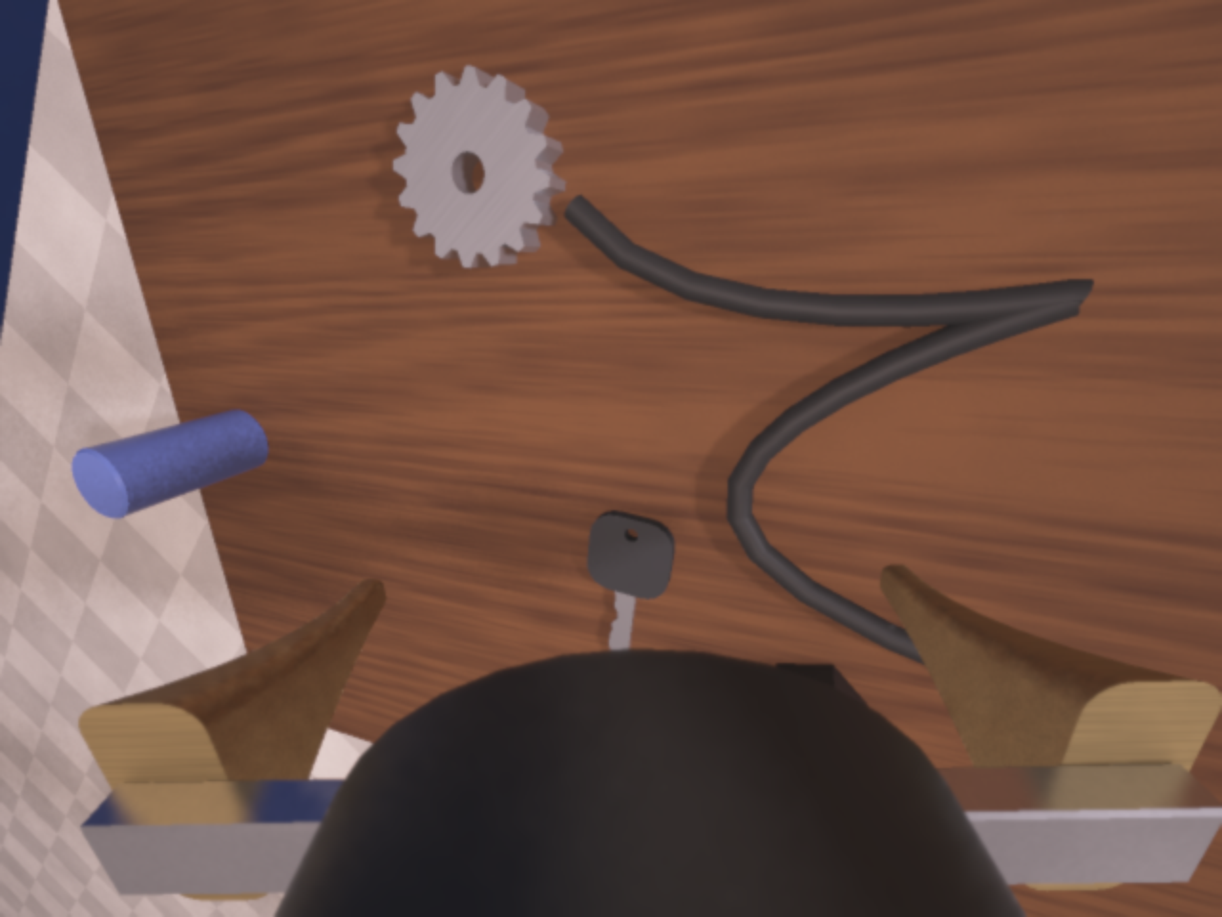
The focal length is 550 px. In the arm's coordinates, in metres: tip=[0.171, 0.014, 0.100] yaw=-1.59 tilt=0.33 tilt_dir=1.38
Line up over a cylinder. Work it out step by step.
Cylinder: pixel (167, 463)
Spot straight below the gripper: (680, 495)
Offset right in the image ≈ -0.146 m
Offset up in the image ≈ 0.007 m
Image right, in the arm's axes = (cos(yaw), sin(yaw)) = (cos(-1.59), sin(-1.59)) = (-0.019, -1.000)
Image up, in the arm's axes = (-sin(yaw), cos(yaw)) = (1.000, -0.019)
Move = offset right * image right + offset up * image up = -0.146 * (-0.019, -1.000) + 0.007 * (1.000, -0.019) = (0.010, 0.146) m
Goal = tip + move = (0.171, 0.014) + (0.010, 0.146) = (0.181, 0.160) m
Length of the move = sqrt(0.010^2 + 0.146^2) = 0.146 m
Lined up before moving (within 0.02 m)? 0.146 >= 0.02, so no
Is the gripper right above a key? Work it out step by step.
Key: pixel (629, 564)
Spot straight below the gripper: (680, 495)
Offset right in the image ≈ -0.014 m
Offset up in the image ≈ -0.021 m
Image right, in the arm's axes = (cos(yaw), sin(yaw)) = (cos(-1.59), sin(-1.59)) = (-0.019, -1.000)
Image up, in the arm's axes = (-sin(yaw), cos(yaw)) = (1.000, -0.019)
Move = offset right * image right + offset up * image up = -0.014 * (-0.019, -1.000) + (-0.021) * (1.000, -0.019) = (-0.021, 0.014) m
Goal = tip + move = (0.171, 0.014) + (-0.021, 0.014) = (0.150, 0.028) m
Length of the move = sqrt((-0.021)^2 + 0.014^2) = 0.025 m
Lined up (within 0.02 m)? 0.025 >= 0.02, so no
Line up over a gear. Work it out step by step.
Gear: pixel (453, 161)
Spot straight below the gripper: (680, 495)
Offset right in the image ≈ -0.053 m
Offset up in the image ≈ 0.082 m
Image right, in the arm's axes = (cos(yaw), sin(yaw)) = (cos(-1.59), sin(-1.59)) = (-0.019, -1.000)
Image up, in the arm's axes = (-sin(yaw), cos(yaw)) = (1.000, -0.019)
Move = offset right * image right + offset up * image up = -0.053 * (-0.019, -1.000) + 0.082 * (1.000, -0.019) = (0.083, 0.051) m
Goal = tip + move = (0.171, 0.014) + (0.083, 0.051) = (0.254, 0.065) m
Length of the move = sqrt(0.083^2 + 0.051^2) = 0.097 m
Lined up before moving (within 0.02 m)? 0.097 >= 0.02, so no
